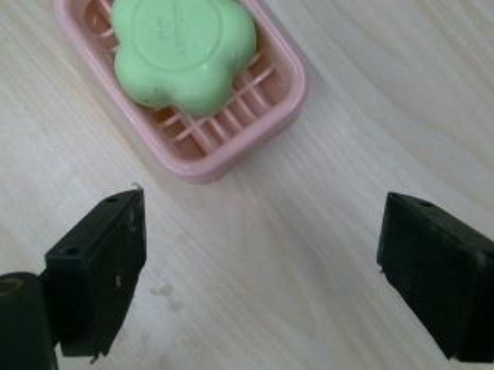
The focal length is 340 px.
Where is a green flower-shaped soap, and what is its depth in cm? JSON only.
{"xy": [186, 37], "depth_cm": 14.0}
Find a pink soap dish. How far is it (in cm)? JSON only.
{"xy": [196, 145], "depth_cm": 18.0}
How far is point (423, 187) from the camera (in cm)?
18.6
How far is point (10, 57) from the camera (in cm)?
19.7
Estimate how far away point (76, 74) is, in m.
0.195
